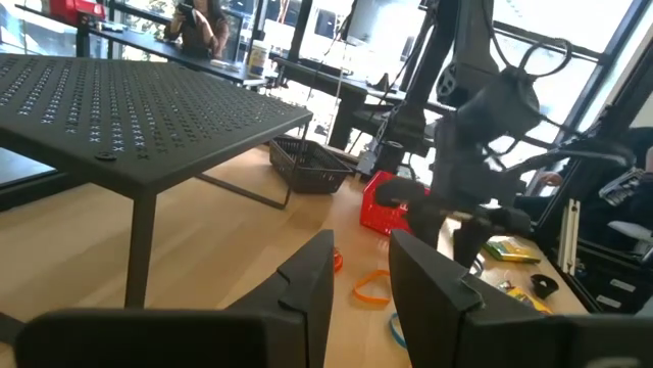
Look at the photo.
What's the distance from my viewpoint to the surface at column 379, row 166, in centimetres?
73.8 centimetres
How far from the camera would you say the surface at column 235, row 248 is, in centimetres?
39.1 centimetres
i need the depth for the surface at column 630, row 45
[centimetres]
296.7 centimetres
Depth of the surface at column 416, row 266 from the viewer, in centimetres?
8.0 centimetres
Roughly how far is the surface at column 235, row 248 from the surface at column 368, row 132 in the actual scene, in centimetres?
92.0 centimetres
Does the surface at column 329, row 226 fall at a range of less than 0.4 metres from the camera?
no
